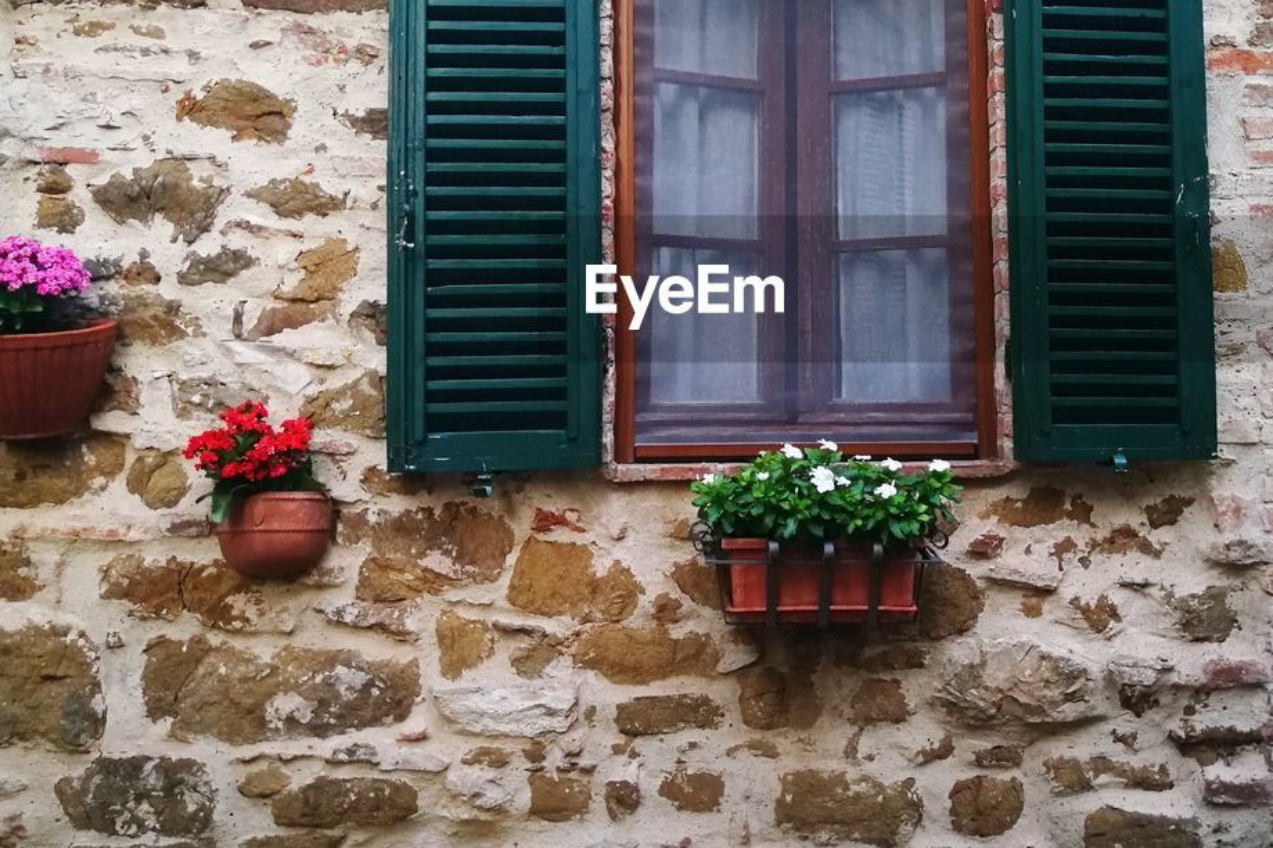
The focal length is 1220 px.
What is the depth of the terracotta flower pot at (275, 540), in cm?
279.5
